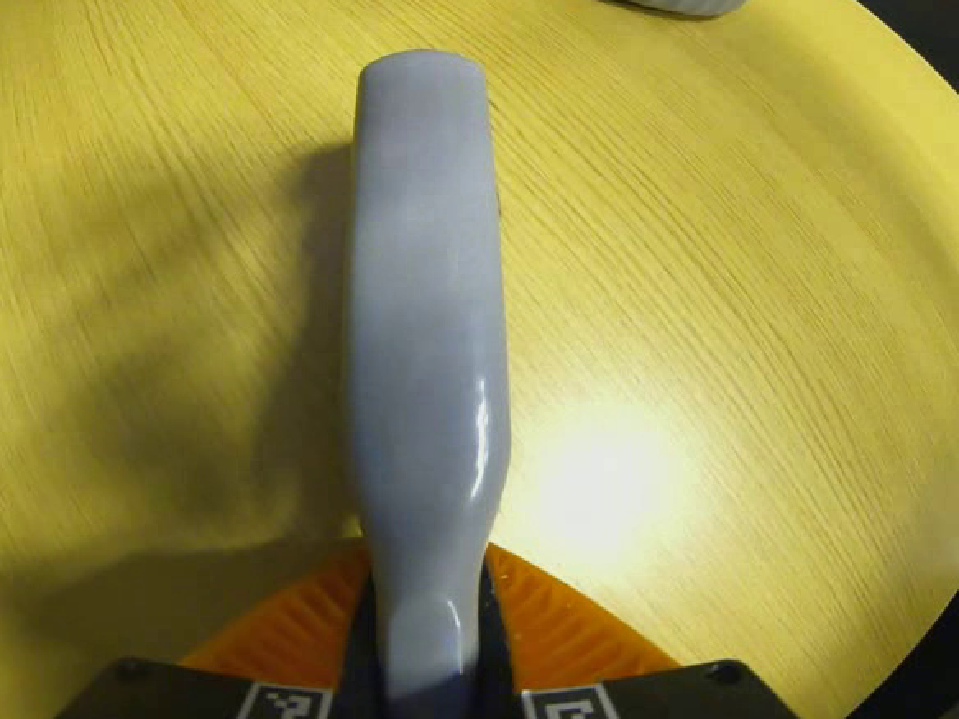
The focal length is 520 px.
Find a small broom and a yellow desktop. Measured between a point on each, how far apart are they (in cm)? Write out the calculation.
Small broom: at (426, 347), depth ≈ 11.1 cm
Yellow desktop: at (40, 214), depth ≈ 17.6 cm
Difference across the image ≈ 17.8 cm
Depth difference = 17.6 − 11.1 = 6.5 cm
Total distance = √(difference across the image² + depth difference²) = √(17.8² + 6.5²) = 18.9 cm
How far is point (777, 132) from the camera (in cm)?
23.9
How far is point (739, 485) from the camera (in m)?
0.178
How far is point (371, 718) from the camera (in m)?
0.074
